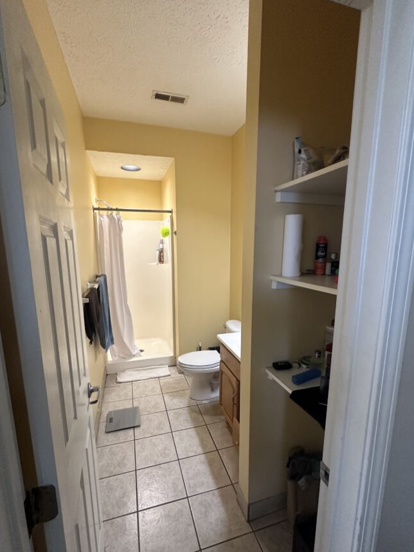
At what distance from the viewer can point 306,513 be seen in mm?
1231

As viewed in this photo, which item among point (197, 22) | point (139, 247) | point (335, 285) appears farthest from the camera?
point (139, 247)

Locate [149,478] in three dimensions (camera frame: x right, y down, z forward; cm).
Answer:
(-38, 136, 164)

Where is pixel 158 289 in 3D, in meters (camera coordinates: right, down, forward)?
(-0.70, 0.21, 3.76)

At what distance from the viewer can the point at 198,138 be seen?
2.84 metres

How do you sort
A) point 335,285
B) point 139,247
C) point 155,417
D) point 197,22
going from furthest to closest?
1. point 139,247
2. point 155,417
3. point 197,22
4. point 335,285

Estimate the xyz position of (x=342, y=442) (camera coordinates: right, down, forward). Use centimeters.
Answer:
(33, 41, 60)

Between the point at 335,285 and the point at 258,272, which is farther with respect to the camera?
the point at 258,272

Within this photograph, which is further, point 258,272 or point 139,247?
point 139,247

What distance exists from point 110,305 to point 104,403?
1169mm

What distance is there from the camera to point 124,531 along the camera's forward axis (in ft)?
4.32

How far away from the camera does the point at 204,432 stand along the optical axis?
2054mm

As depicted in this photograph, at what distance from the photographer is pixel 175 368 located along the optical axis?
3157mm

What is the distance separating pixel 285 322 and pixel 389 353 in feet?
2.57

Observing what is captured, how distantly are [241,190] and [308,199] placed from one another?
5.20 ft

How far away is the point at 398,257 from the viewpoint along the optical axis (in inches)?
20.1

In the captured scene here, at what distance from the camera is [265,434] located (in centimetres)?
135

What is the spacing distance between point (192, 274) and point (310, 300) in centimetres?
177

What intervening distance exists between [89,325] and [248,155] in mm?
1757

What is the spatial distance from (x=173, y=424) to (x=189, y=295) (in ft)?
4.37

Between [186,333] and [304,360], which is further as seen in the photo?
[186,333]

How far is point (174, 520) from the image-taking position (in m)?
1.36

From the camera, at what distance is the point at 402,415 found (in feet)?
1.86
